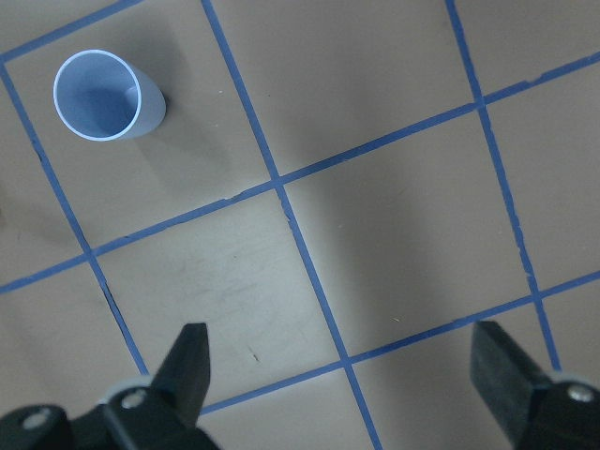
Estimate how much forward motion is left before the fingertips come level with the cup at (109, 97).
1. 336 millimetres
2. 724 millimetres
1. 336 millimetres

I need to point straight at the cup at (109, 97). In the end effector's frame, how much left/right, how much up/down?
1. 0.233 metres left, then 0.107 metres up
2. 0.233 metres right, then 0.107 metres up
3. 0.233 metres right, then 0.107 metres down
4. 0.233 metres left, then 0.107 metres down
1. 0.233 metres left, then 0.107 metres up

